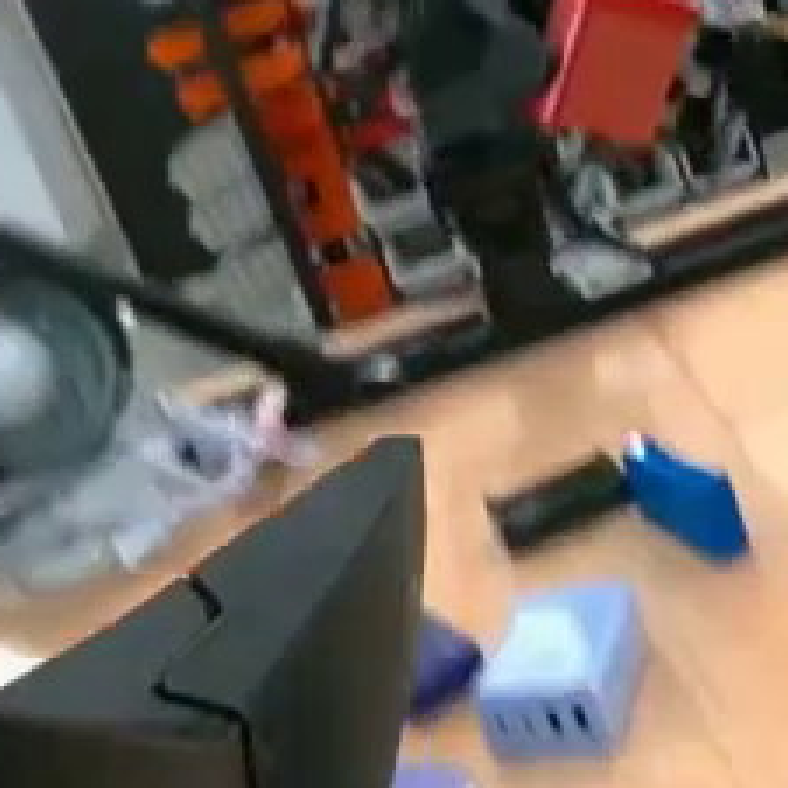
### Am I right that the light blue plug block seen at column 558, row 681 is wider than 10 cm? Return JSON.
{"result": false}

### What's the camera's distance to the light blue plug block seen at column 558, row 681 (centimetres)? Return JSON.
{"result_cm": 36.3}

